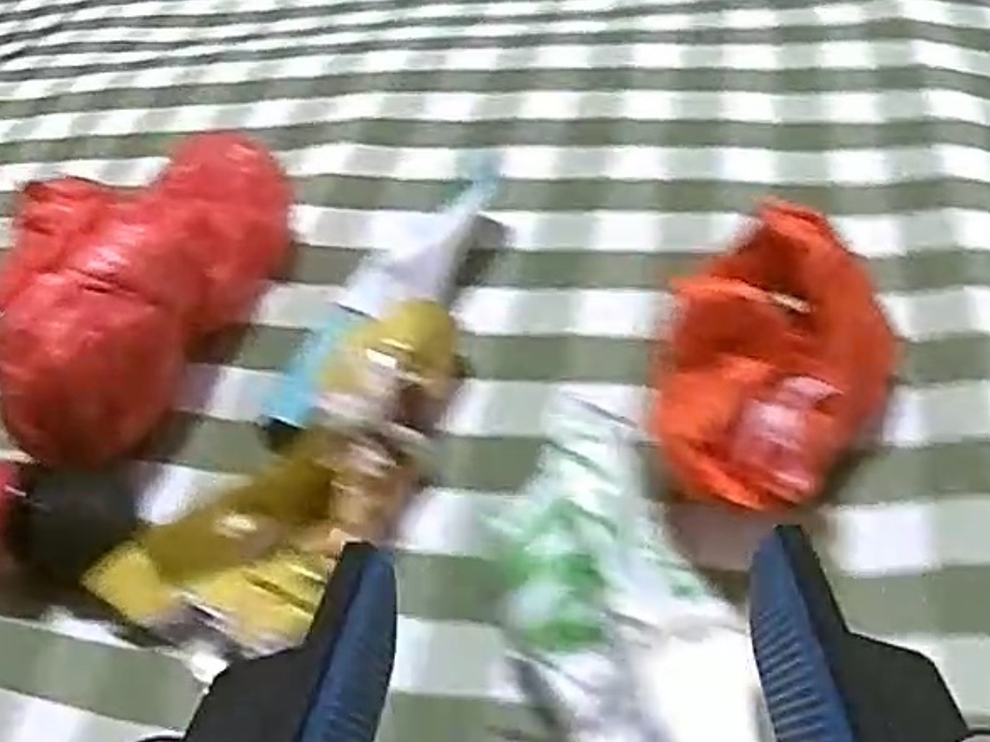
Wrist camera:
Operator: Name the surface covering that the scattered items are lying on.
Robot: a checked cloth
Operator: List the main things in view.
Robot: Red and orange crumpled plastic bundles, a yellow wrapper, a white and blue tube, a white and green packet, a checked cloth and two gripper fingers.
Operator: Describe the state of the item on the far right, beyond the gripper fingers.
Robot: It is crumpled.
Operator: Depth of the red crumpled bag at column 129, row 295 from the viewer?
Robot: 192 mm
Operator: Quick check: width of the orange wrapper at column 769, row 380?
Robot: 43 mm
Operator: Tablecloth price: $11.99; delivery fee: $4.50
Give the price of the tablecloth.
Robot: $11.99
